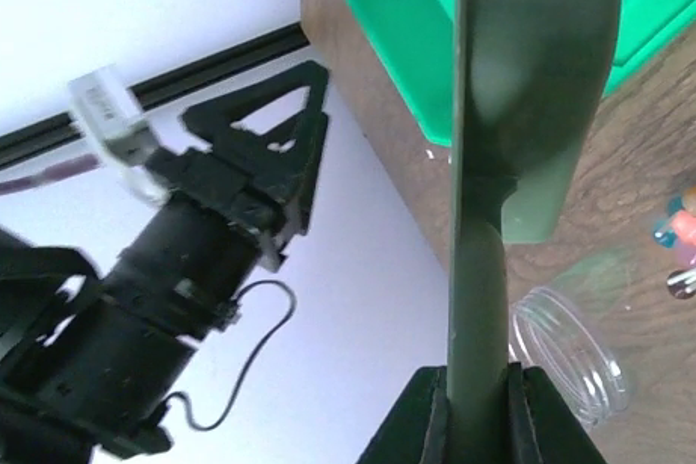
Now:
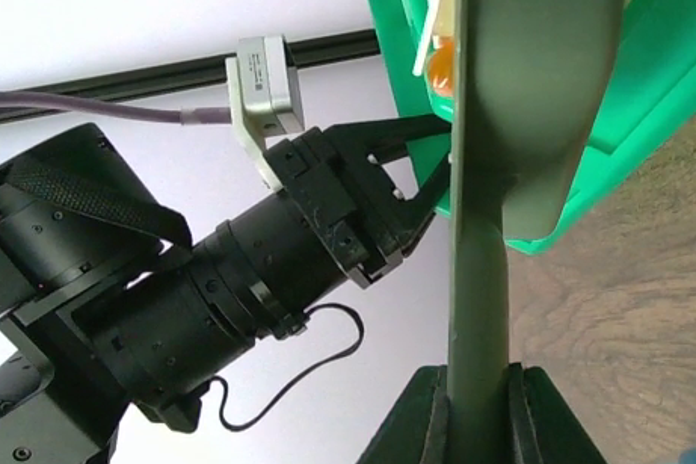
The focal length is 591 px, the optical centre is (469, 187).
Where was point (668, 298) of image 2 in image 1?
[625, 99]
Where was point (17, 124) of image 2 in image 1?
out of view
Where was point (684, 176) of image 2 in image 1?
out of view
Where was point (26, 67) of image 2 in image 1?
out of view
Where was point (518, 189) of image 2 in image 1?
moved
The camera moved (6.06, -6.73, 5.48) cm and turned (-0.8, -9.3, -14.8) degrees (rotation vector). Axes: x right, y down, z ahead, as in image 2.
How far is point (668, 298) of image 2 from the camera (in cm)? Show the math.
Same point in image 1: (625, 99)
Lens distortion: small
With the camera's turn undone = (625, 99) rotated by (0.8, 9.3, 14.8) degrees = (753, 143)
Parallax in y = 143 − 298 = -155 px
Pixels from centre = 143 − 187 = -44 px
Depth = (focal length × move down − pixels from centre × move ahead) / parallax = (591 × (-6.73) − (-44) × 5.48) / (-155) = (-3977.43 − (-241.12)) / (-155) = -3736.31 / (-155) = 24.1 cm
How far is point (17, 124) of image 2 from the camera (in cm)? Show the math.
Same point in image 1: out of view, so can't triangulate
Depth by eye ≈ 72.8 cm
